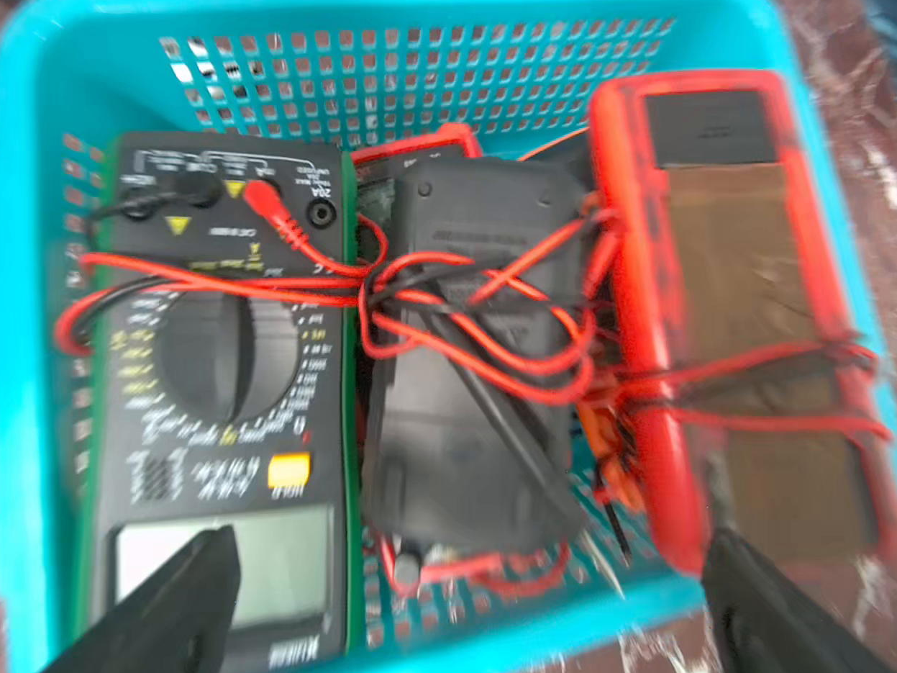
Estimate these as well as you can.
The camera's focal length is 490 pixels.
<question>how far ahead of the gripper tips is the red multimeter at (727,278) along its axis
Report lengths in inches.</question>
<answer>4.2 inches.</answer>
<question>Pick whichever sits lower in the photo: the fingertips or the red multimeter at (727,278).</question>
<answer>The fingertips.</answer>
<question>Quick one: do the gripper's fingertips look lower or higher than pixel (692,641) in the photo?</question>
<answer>Higher.</answer>
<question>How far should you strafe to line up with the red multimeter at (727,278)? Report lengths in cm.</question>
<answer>10.0 centimetres to the right.</answer>
